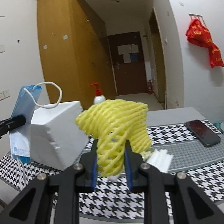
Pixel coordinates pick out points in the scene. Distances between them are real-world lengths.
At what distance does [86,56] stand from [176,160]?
1.859 metres

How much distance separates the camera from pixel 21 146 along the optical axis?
148mm

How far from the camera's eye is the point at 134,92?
3.982 metres

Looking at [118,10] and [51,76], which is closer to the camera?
[51,76]

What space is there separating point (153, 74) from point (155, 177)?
357.3 cm

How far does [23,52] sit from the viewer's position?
1118 millimetres

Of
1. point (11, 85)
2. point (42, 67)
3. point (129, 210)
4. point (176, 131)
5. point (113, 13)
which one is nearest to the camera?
point (129, 210)

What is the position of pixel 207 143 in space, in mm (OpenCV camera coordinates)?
(298, 96, 283)

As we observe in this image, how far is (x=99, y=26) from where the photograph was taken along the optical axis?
102.28 inches

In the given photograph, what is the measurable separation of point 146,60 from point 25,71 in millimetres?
3365

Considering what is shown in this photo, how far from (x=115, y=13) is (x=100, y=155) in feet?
12.521

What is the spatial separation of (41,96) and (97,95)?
4.632 feet

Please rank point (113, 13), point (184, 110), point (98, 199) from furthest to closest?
point (113, 13), point (184, 110), point (98, 199)

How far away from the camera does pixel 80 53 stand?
61.02 inches

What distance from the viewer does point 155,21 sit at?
5.933 feet

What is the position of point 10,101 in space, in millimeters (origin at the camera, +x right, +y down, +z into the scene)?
(-1115, -113, 983)

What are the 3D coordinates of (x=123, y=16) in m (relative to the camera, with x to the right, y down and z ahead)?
(0.363, -2.941, 2.899)

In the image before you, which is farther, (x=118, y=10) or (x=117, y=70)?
(x=117, y=70)

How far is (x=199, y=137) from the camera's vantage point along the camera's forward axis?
0.324 meters

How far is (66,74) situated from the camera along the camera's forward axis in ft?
4.910

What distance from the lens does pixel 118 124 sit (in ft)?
0.381

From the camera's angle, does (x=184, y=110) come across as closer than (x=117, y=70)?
Yes

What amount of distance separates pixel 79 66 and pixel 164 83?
2.002m
